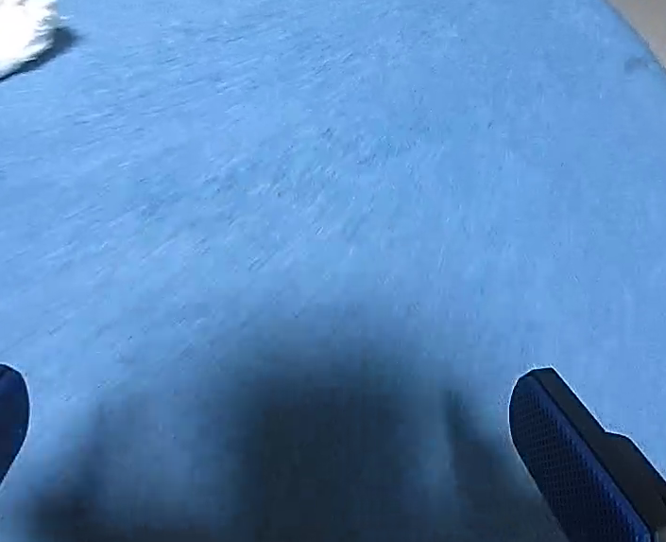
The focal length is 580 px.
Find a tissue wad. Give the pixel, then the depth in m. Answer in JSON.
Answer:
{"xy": [6, 26], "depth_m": 0.232}

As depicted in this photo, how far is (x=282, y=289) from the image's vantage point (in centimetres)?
18.7

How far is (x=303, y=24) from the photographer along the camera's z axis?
10.28 inches

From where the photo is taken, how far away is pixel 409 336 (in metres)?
0.18

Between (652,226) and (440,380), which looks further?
(652,226)

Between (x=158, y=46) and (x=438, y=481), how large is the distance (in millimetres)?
226

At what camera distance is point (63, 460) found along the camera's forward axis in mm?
157

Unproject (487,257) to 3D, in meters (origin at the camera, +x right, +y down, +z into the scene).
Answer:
(0.052, -0.004, 0.191)

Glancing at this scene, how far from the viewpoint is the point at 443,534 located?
147 millimetres

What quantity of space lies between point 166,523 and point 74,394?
5.1cm

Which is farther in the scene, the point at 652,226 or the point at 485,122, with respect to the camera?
the point at 485,122

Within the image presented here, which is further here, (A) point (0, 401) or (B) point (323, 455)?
(B) point (323, 455)

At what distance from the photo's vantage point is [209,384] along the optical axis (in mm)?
171

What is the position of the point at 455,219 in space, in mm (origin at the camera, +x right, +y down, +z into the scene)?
(43, -17, 199)

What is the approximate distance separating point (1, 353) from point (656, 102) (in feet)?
0.94

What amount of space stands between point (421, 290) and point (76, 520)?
0.13 m

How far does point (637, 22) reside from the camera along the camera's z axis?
47.55 inches

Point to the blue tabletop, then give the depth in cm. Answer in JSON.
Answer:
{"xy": [350, 118], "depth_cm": 22.6}

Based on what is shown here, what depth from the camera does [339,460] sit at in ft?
0.52
